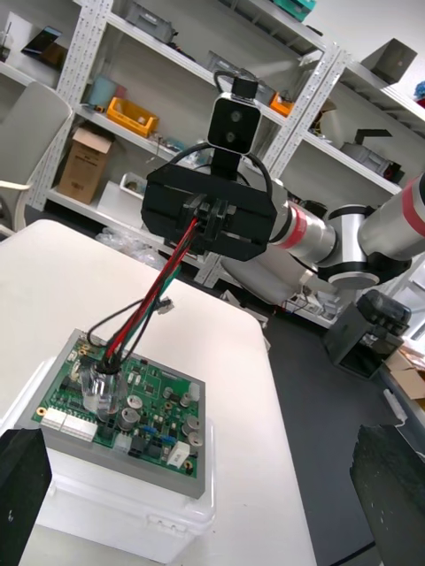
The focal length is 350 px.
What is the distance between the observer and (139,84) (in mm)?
2749

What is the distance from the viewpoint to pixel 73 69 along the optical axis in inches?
91.25

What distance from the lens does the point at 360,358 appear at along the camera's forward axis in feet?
10.108

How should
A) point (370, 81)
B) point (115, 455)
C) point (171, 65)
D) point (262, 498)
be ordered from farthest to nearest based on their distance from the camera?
point (171, 65) → point (370, 81) → point (262, 498) → point (115, 455)

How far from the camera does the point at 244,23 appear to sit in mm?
2592

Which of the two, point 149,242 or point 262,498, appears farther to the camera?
point 149,242

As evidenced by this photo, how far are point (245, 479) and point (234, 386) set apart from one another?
22.3 cm

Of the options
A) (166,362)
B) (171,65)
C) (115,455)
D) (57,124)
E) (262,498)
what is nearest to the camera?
(115,455)

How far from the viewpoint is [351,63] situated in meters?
2.340

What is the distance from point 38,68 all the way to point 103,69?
0.462 meters

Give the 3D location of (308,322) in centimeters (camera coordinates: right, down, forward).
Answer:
(97.0, 40.0, 340.8)

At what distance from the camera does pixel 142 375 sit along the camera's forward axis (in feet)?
1.451

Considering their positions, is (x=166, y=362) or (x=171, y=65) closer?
(x=166, y=362)

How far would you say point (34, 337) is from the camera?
1.984ft

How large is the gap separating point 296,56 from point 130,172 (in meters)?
1.599

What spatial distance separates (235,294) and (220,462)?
254.0 cm

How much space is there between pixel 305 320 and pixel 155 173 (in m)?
3.286

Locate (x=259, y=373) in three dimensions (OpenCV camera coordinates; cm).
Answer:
(12.6, 23.2, 87.4)

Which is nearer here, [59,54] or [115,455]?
[115,455]

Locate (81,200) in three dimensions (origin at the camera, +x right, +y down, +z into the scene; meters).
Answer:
(-1.013, -0.648, 2.748)

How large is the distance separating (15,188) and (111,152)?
1.815 m

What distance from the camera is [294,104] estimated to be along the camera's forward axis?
247.0 centimetres

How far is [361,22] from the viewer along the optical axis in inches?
101.17
